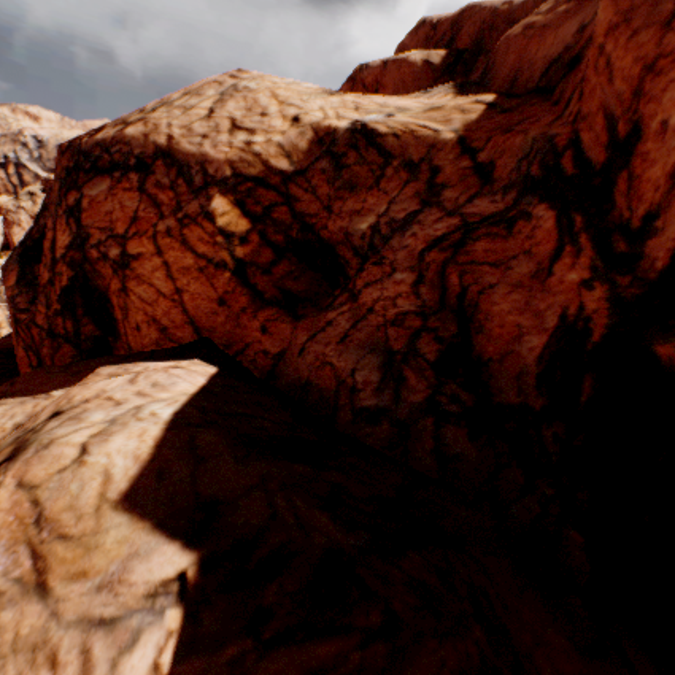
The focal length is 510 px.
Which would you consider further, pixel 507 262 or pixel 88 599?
pixel 507 262

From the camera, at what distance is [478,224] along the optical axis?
847cm

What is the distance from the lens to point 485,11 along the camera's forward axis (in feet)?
66.1

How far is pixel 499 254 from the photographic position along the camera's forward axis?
8074mm

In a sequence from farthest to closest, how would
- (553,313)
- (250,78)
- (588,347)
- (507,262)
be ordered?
1. (250,78)
2. (507,262)
3. (553,313)
4. (588,347)

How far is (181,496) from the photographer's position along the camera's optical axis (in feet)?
18.7

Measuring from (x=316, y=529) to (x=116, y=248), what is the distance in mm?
8434

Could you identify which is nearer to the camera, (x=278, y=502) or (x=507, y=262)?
(x=278, y=502)

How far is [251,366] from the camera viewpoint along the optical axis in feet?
33.9

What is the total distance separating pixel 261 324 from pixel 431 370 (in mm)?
3744

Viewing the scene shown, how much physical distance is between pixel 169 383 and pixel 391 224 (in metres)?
4.75

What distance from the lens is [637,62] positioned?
5856mm

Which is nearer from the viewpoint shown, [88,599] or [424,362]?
[88,599]

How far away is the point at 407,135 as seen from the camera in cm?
978

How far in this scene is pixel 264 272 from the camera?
34.5 ft

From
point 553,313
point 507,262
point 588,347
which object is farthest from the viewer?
point 507,262

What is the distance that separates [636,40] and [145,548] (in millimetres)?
7988

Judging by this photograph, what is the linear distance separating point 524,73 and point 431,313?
280 inches

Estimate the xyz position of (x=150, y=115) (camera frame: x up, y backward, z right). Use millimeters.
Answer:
(5256, -12197, -4389)

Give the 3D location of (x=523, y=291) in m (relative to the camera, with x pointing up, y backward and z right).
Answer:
(0.72, -7.64, 2.86)

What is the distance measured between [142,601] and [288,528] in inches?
57.7

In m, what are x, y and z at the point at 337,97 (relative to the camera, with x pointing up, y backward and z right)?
(5.66, -11.94, 0.02)

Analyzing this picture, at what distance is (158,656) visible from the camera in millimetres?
4428
